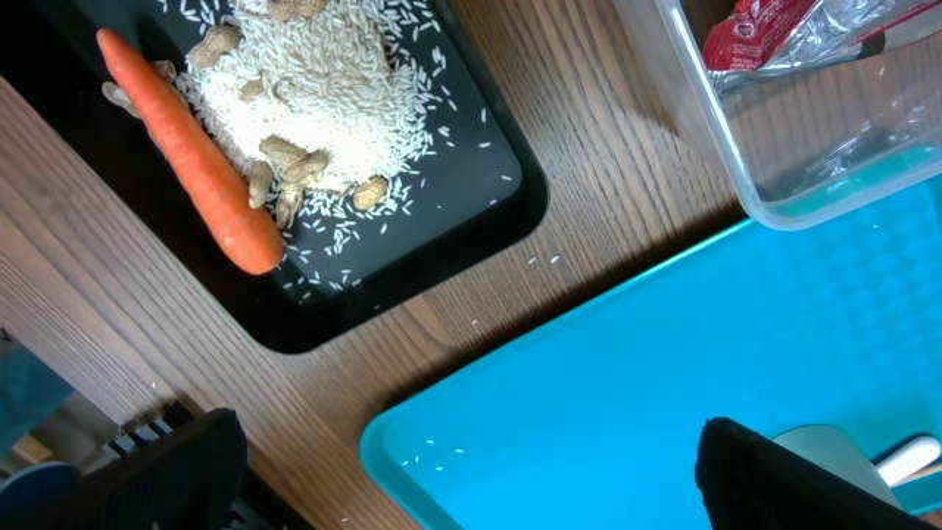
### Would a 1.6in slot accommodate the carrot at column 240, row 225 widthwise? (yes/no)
Yes.

